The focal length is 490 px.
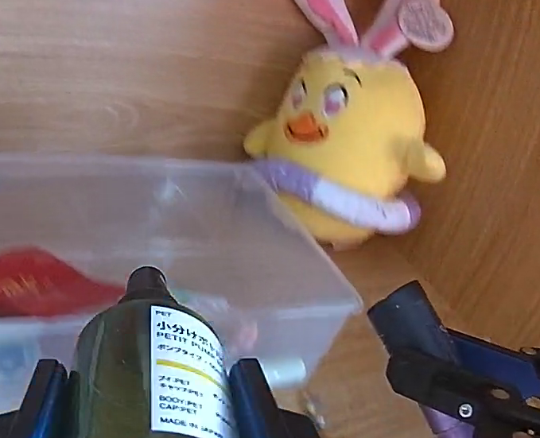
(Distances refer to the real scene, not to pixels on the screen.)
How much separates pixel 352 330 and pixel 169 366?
0.289 meters

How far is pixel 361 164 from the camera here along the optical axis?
39.3cm

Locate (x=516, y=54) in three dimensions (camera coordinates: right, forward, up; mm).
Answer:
(221, 370, 141)

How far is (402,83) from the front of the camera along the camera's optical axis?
40.2 centimetres

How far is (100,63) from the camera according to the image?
39.4cm

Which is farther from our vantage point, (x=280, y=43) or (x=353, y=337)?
(x=280, y=43)

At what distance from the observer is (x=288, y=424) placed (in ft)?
0.299

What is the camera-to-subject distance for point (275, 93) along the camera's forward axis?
0.501 meters

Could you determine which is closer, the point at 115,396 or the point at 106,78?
the point at 115,396

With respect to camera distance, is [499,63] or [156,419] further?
[499,63]

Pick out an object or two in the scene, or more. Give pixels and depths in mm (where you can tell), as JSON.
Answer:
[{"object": "plush chick", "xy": [350, 126], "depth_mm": 393}, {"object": "clear bin", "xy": [278, 246]}, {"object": "green spray bottle", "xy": [151, 412], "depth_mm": 84}]

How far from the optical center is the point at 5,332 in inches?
6.69

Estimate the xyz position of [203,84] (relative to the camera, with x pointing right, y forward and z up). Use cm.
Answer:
(-6.0, 45.6, 13.0)

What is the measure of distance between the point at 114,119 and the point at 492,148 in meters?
0.344

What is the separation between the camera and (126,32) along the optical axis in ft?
1.283

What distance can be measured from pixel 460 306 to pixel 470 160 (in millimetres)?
132

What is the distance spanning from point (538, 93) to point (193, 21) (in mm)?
308

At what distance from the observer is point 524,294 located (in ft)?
1.228
